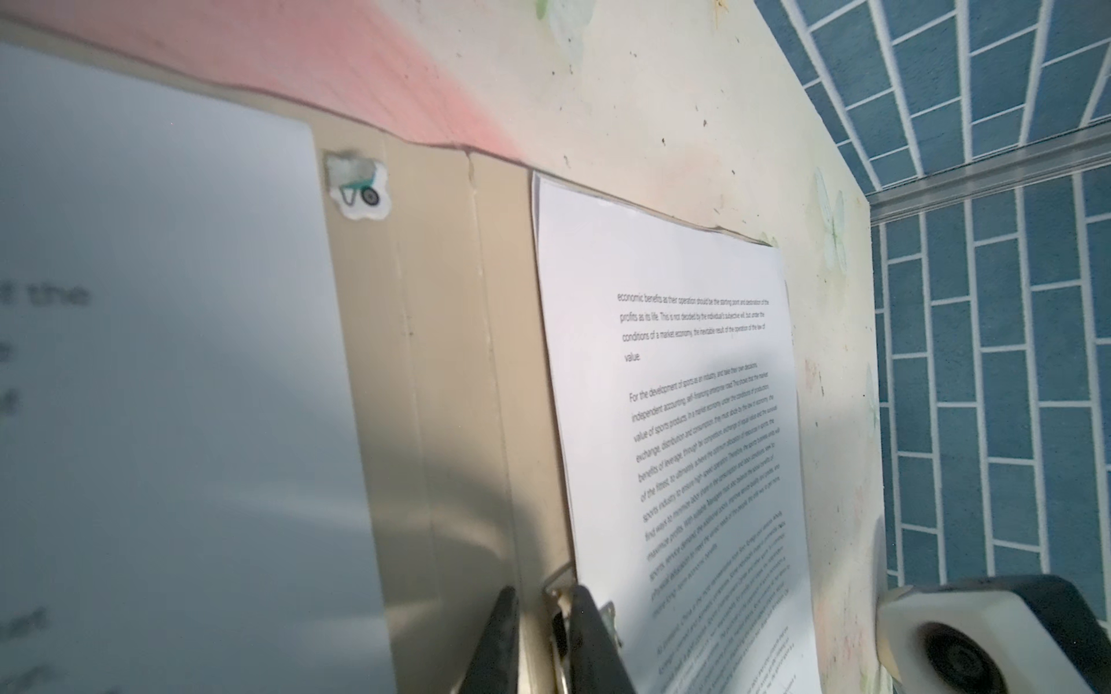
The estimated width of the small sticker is 0.012 m.
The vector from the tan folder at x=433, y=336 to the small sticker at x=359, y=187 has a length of 0.033 m.
